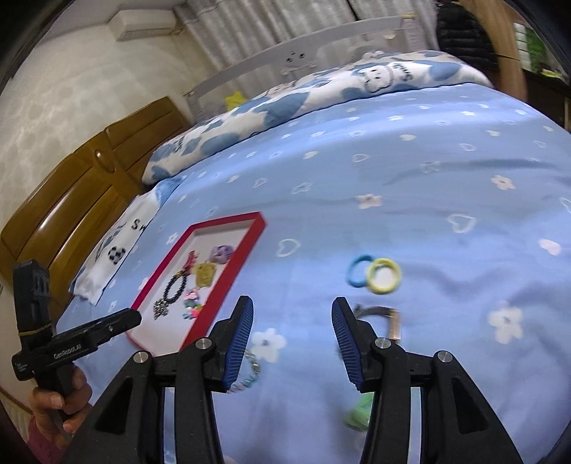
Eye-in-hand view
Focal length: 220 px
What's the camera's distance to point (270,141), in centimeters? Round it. approximately 75 cm
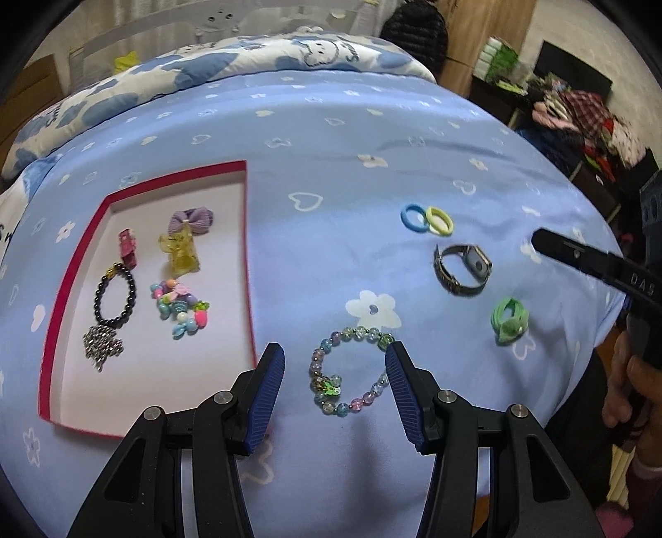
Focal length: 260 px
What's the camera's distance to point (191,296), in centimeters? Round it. approximately 18 cm
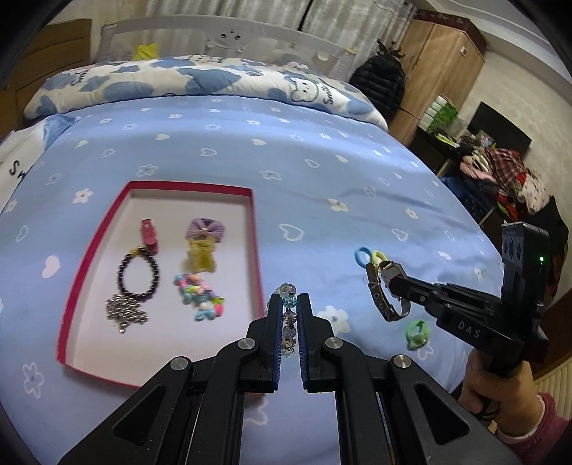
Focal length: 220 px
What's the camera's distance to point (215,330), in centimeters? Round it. approximately 20 cm
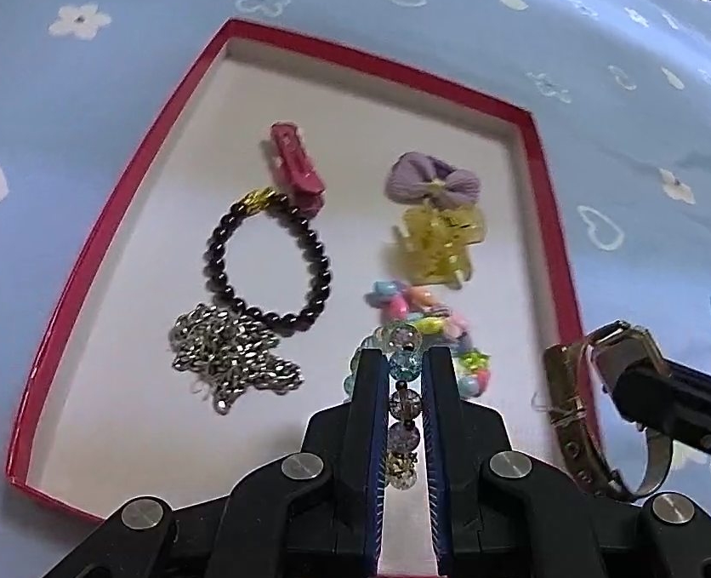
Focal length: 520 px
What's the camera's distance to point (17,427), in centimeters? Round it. approximately 14 cm
